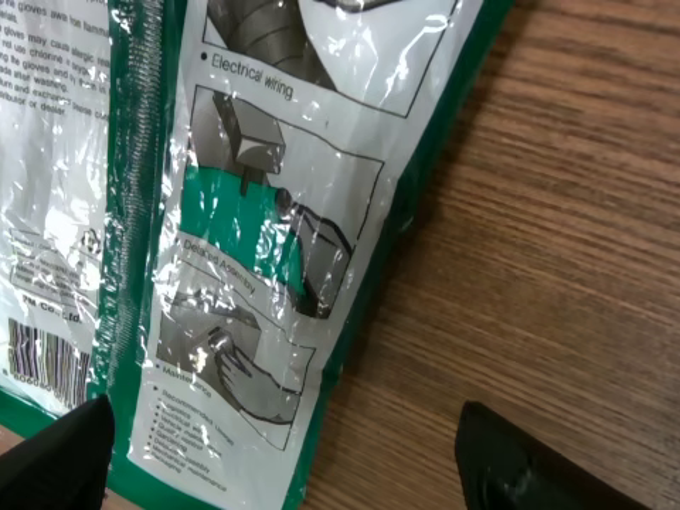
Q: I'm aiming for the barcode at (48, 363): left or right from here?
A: left
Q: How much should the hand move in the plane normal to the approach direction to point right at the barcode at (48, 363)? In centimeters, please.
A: 8.9 cm left and 3.7 cm down
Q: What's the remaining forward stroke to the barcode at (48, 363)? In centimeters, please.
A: approx. 6.6 cm
